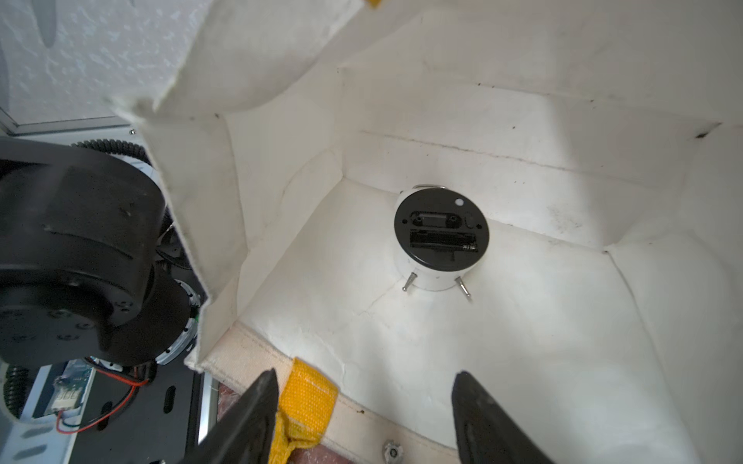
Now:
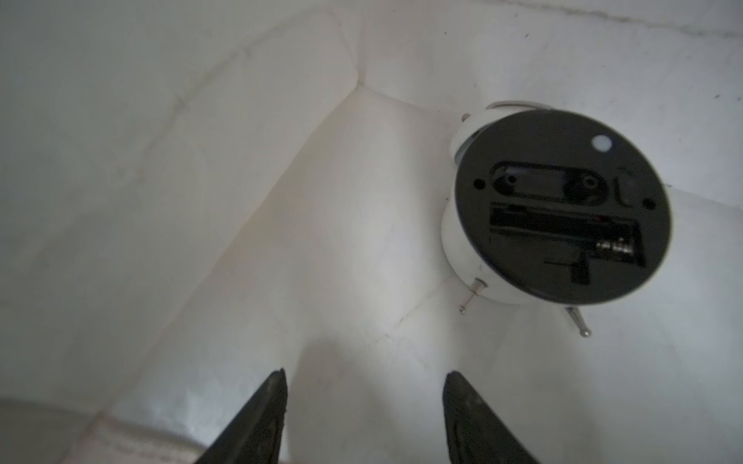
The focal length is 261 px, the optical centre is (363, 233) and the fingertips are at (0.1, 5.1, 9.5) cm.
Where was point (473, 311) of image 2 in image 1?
[414, 296]
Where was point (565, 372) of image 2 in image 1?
[463, 324]
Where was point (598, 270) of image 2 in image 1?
[454, 255]
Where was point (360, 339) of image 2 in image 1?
[350, 313]
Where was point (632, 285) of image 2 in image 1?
[474, 260]
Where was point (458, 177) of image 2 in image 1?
[395, 218]
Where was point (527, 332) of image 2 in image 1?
[443, 305]
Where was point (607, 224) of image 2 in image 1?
[462, 236]
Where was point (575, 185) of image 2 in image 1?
[448, 220]
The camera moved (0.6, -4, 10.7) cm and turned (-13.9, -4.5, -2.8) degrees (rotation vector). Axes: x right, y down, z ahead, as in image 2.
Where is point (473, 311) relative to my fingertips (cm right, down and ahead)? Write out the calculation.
Same point in image 1: (414, 296)
Lens distortion: small
Corrected for the turn = (414, 296) rotated by (13.9, 4.5, 2.8) degrees = (432, 235)
Shift in y = 235 - 311 = -76 px
Pixels from centre = 235 - 233 = 2 px
Depth = (focal length * move down - pixels from centre * move ahead) / shift = (261 * (-4) - 2 * 10.7) / (-76) = (-1044 - 21.4) / (-76) = -1065.4 / (-76) = 14.0 cm
Right of the camera: about 5.9 cm
Down from the camera: about 3.9 cm
Offset = (right, down, depth) - fingertips = (5.9, 3.9, 14.0) - (0.1, 5.1, 9.5) = (5.8, -1.2, 4.5) cm
Would the fingertips close on that exact spot? no
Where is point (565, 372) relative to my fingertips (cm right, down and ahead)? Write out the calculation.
Same point in image 1: (463, 324)
Lens distortion: small
Corrected for the turn = (463, 324) rotated by (13.9, 4.5, 2.8) degrees = (478, 264)
Shift in y = 264 - 372 = -108 px
Pixels from centre = 264 - 233 = 31 px
Depth = (focal length * move down - pixels from centre * move ahead) / shift = (261 * (-4) - 31 * 10.7) / (-108) = (-1044 - 331.7) / (-108) = -1375.7 / (-108) = 12.7 cm
Right of the camera: about 9.9 cm
Down from the camera: about 6.3 cm
Offset = (right, down, depth) - fingertips = (9.9, 6.3, 12.7) - (0.1, 5.1, 9.5) = (9.8, 1.2, 3.2) cm
Would the fingertips close on that exact spot? no
